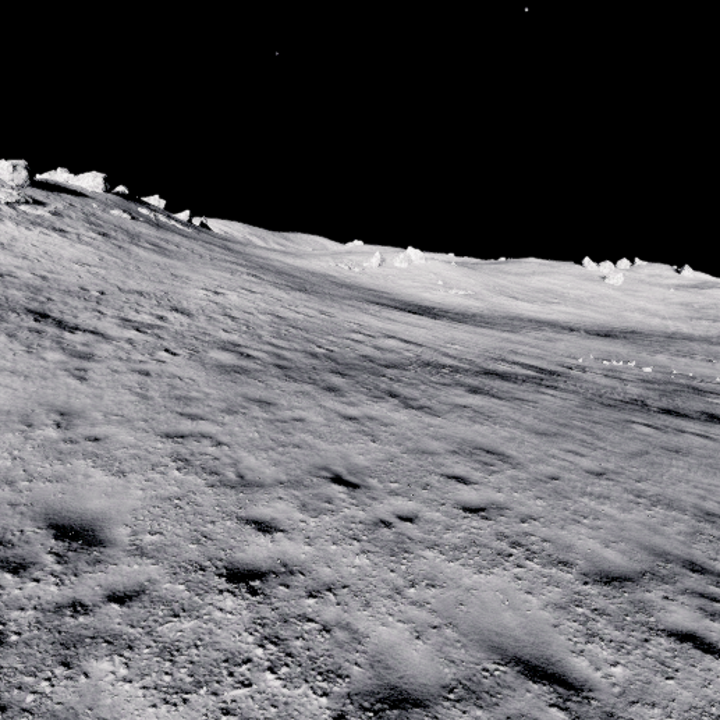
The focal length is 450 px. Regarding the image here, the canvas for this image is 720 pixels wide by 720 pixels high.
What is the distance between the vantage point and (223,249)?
2000 inches

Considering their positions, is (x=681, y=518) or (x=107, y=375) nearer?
(x=681, y=518)

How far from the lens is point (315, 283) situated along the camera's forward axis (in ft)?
136

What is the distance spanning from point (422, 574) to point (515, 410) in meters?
8.95

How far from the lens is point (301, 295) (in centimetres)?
3064

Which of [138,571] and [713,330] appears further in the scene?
[713,330]

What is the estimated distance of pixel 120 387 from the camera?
10694mm

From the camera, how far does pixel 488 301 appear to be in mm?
59114

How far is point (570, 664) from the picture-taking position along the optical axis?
4946 millimetres

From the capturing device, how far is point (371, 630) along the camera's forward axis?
196 inches

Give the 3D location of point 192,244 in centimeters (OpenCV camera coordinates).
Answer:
(-1693, -1170, 4514)

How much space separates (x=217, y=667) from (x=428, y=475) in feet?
17.4

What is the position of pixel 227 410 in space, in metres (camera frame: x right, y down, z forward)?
(-3.09, 1.17, 10.39)

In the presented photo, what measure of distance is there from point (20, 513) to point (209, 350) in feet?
30.2

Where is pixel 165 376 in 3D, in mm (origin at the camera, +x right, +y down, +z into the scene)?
(-5207, 447, 11870)

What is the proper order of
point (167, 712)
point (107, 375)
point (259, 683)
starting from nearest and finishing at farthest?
point (167, 712) < point (259, 683) < point (107, 375)

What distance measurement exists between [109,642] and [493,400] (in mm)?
12351

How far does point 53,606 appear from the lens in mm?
4648

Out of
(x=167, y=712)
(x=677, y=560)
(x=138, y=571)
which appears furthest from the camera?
(x=677, y=560)

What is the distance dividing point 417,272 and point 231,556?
6405 cm

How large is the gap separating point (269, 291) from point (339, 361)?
15.0 metres

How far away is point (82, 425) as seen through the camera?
8589 millimetres

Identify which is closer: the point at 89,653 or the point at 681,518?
the point at 89,653
